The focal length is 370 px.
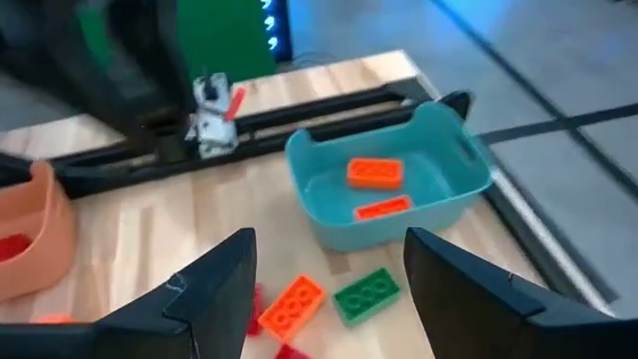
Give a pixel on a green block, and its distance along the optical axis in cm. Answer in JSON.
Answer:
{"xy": [365, 293], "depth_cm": 37.0}

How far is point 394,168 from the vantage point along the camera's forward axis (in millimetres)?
471

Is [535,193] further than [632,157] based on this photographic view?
No

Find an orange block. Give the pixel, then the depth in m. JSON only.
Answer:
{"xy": [291, 303], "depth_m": 0.366}

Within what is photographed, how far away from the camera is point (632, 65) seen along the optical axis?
201.9 cm

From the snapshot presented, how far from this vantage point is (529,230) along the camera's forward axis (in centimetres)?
41.9

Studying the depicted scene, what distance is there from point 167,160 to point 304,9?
2513 mm

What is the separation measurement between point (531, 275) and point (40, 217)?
0.586 m

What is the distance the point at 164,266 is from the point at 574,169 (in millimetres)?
1707

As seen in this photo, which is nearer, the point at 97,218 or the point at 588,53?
the point at 97,218

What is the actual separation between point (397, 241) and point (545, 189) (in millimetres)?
1366

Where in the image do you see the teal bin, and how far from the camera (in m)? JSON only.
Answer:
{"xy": [389, 198], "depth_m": 0.464}

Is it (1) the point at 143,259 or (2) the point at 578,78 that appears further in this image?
(2) the point at 578,78

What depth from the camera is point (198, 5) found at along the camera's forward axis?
1393 millimetres

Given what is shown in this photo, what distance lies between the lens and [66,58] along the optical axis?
0.532 ft

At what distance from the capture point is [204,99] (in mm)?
572

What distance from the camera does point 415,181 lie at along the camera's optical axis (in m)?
0.480

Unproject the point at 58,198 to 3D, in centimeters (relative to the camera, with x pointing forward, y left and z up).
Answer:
(41.6, 30.4, -2.2)

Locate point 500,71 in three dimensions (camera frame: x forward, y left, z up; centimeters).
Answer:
(205.6, -99.1, 59.3)

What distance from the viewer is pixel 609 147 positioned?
5.408 feet
